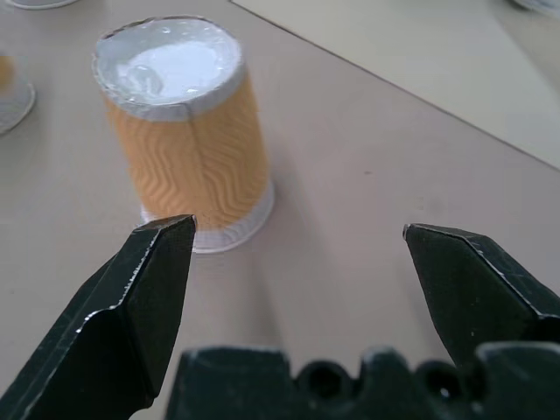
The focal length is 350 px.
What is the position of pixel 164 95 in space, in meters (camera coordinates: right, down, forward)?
(-0.038, -0.039, 0.118)

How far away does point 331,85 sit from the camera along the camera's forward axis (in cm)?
25.1

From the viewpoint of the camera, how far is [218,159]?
0.137m

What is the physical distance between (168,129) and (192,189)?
2.8 centimetres

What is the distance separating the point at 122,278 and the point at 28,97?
0.780ft

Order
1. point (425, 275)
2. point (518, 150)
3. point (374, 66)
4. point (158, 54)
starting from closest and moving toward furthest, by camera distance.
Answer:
point (425, 275)
point (158, 54)
point (518, 150)
point (374, 66)

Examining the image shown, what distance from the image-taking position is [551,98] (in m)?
0.249

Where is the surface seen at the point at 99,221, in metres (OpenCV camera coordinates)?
(-0.092, 0.006, 0.180)

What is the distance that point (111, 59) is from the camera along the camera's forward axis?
125 millimetres

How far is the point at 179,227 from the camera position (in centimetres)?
8.8

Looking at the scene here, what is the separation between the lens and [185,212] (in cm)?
15.2

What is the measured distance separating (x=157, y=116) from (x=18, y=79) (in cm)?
18.1

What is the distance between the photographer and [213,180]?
143mm

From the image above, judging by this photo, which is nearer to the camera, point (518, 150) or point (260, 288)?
point (260, 288)

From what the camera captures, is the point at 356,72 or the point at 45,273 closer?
the point at 45,273

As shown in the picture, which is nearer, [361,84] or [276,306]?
[276,306]

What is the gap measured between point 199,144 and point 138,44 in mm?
45

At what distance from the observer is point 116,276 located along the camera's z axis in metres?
0.062

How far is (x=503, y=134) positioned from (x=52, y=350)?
26.5 cm

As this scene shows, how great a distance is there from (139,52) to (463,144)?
0.195 m

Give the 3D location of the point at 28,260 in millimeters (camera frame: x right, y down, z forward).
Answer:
(-120, 25, 167)

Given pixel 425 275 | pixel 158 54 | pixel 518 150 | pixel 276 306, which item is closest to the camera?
pixel 425 275

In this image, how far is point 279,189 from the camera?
0.637 feet
